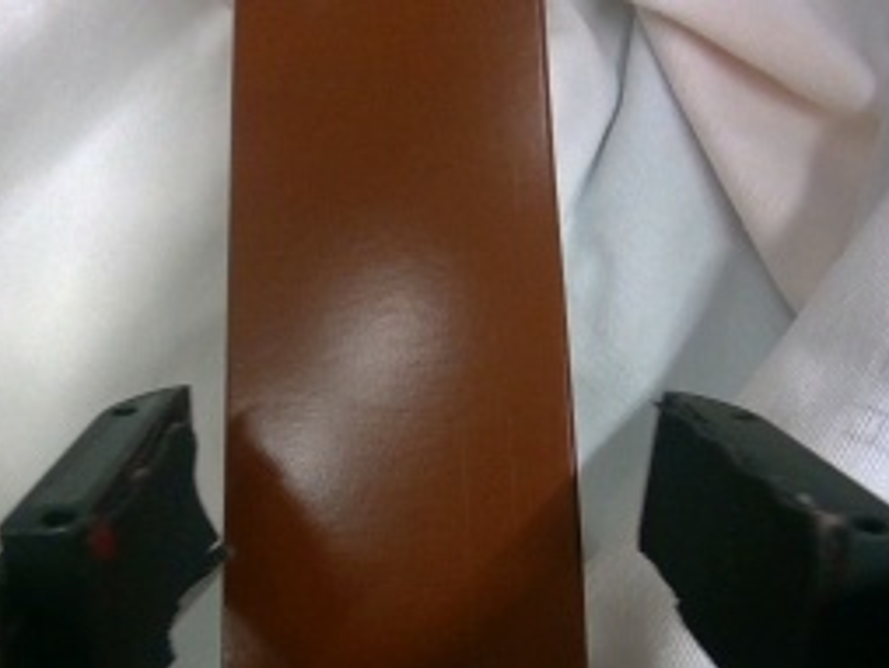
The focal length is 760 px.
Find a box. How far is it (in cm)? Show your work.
Location: (400, 438)
Endpoints: (229, 396), (568, 396)
Span in pixels = 568 − 229 = 339 px
Physical span ≈ 4.7 cm
Distance from the camera = focal length × physical span / span in pixels = 760 × 4.7 / 339 = 10.5 cm
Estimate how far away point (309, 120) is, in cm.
11.8
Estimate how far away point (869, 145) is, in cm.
16.1
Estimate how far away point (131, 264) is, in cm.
18.3
